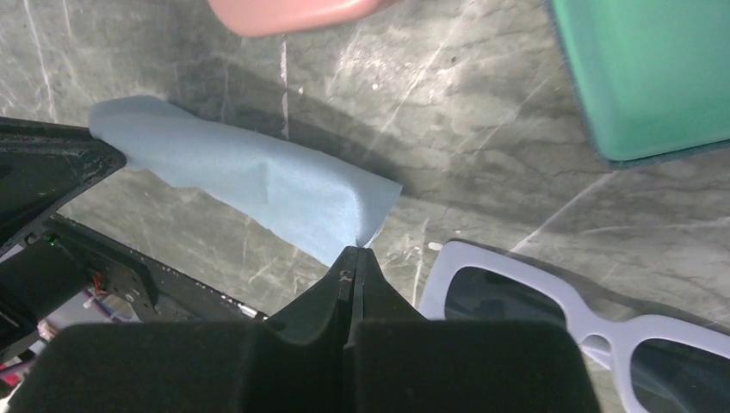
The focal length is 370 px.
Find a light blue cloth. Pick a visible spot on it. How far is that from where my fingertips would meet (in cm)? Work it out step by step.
Where the fingertips would meet: at (357, 251), depth ~ 14.9 cm
Light blue cloth: at (312, 198), depth ~ 15.4 cm
Ahead = object depth - fingertip depth = 15.4 - 14.9 = 0.5 cm
Right of the fingertips ~ -1.8 cm
Down from the fingertips ~ -2.1 cm
Straight-line distance = sqrt(ahead**2 + right**2 + down**2) = sqrt(0.5**2 + (-1.8)**2 + (-2.1)**2) = 2.8 cm
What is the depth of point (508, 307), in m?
0.167
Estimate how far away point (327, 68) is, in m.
0.154
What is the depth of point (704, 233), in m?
0.130
